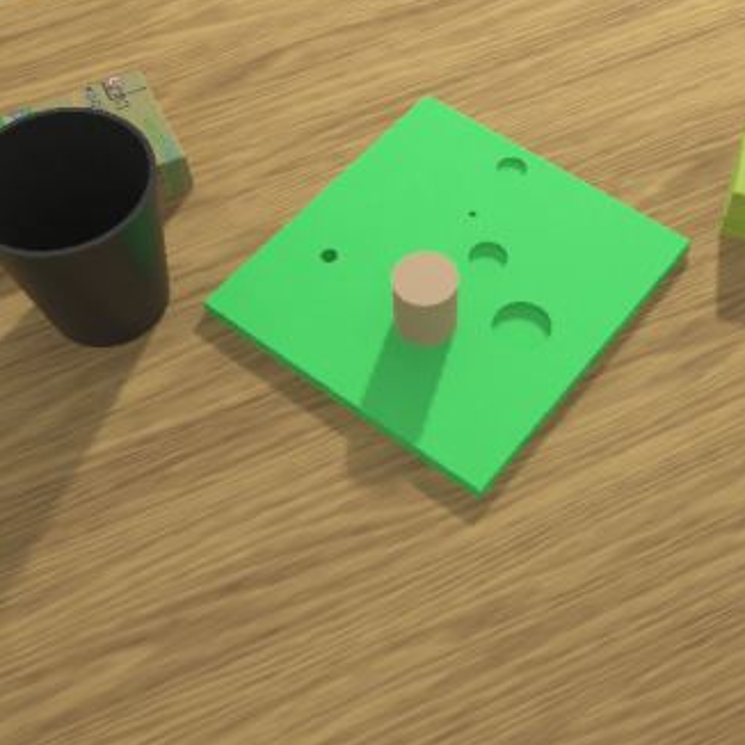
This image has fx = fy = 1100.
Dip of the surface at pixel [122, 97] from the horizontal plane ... 0°
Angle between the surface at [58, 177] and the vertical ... 9°
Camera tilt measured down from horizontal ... 57°
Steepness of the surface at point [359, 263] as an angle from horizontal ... 0°
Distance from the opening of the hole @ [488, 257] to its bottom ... 0.4 centimetres
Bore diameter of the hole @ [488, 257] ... 2.1 centimetres
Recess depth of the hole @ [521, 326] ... 0.5 centimetres
